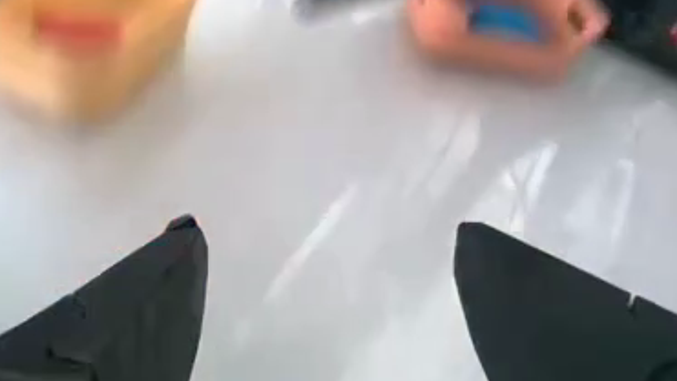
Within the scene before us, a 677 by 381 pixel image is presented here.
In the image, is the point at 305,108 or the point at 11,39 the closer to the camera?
the point at 11,39

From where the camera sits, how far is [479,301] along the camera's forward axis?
10.1 centimetres

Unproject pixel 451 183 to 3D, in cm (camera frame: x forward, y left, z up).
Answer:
(41.4, -7.6, 0.6)

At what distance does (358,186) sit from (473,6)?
25.8 centimetres

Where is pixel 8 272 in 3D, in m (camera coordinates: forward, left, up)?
(0.264, 0.154, -0.039)

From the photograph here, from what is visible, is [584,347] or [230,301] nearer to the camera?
[584,347]

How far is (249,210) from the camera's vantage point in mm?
336

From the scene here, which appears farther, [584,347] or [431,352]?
[431,352]

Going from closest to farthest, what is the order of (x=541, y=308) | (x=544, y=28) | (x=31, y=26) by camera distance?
(x=541, y=308)
(x=31, y=26)
(x=544, y=28)

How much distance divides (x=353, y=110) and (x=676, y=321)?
1.221 feet

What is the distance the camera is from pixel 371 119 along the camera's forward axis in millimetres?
435

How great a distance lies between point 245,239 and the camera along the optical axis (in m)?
0.322

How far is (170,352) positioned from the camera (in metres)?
0.083

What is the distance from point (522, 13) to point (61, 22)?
397 millimetres

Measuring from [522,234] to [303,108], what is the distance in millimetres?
169

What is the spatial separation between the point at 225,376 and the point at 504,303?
202 mm

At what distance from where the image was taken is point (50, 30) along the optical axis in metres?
0.361

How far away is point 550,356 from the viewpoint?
0.082m

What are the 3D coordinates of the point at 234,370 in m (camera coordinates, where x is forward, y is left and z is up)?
(0.271, 0.048, -0.081)

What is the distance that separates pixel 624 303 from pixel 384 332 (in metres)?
0.242

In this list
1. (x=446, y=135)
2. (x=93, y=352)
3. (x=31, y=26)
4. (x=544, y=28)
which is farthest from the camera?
(x=544, y=28)

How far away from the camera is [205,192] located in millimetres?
334

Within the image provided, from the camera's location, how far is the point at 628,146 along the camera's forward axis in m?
0.509
